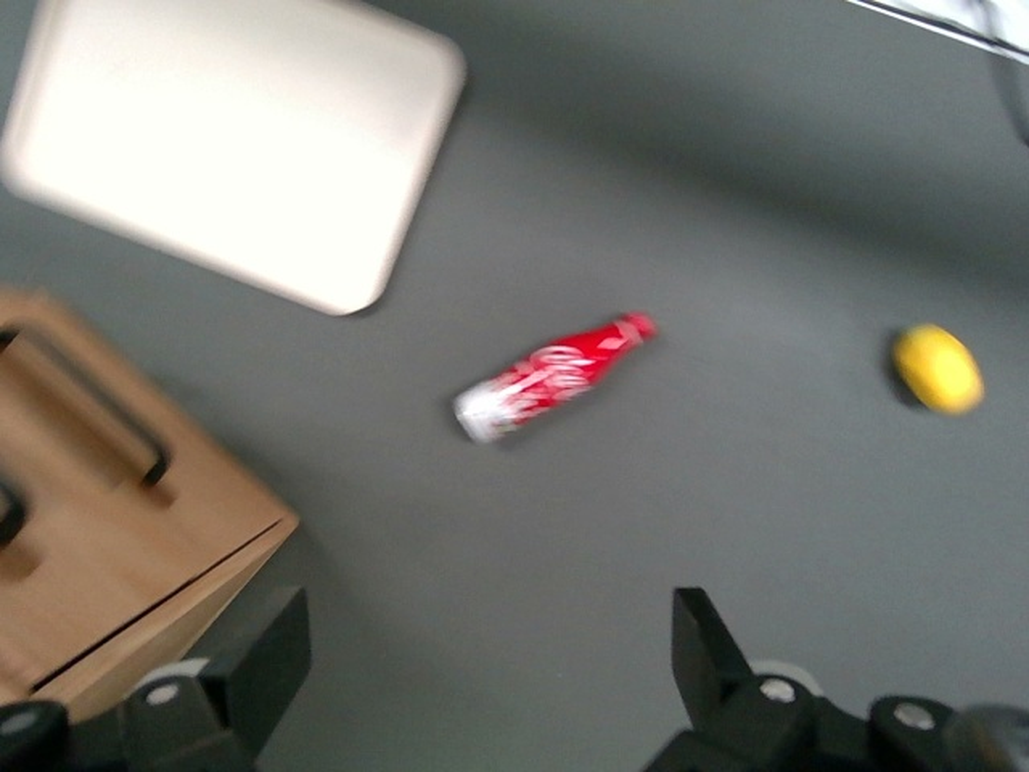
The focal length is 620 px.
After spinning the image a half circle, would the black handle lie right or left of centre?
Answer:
Right.
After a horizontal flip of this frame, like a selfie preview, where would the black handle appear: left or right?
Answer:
Right.
